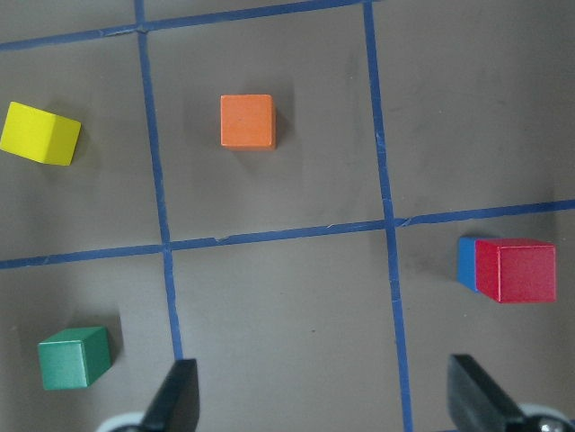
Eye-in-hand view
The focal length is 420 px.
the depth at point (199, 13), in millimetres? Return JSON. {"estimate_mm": 443}
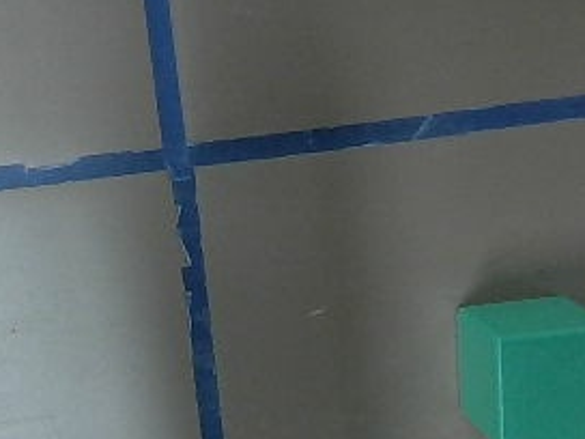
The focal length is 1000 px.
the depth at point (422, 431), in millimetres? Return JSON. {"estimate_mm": 450}
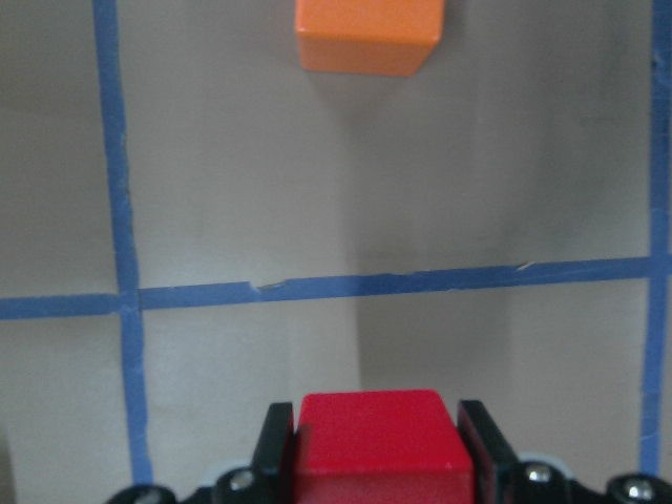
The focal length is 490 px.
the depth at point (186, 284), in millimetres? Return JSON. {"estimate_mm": 220}
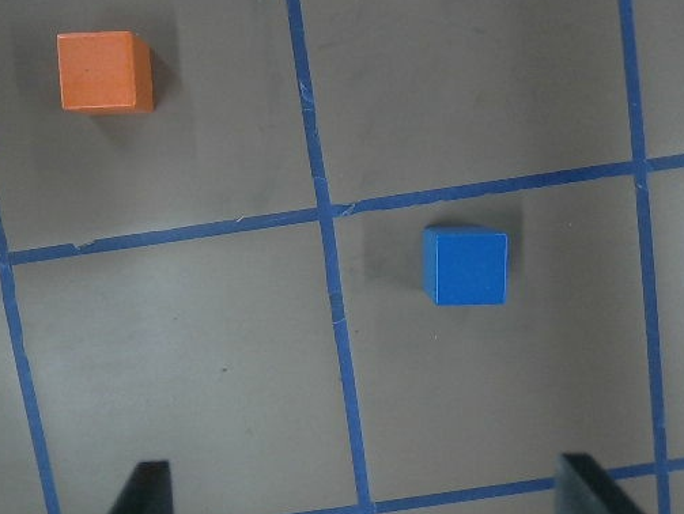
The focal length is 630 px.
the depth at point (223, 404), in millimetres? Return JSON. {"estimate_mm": 487}
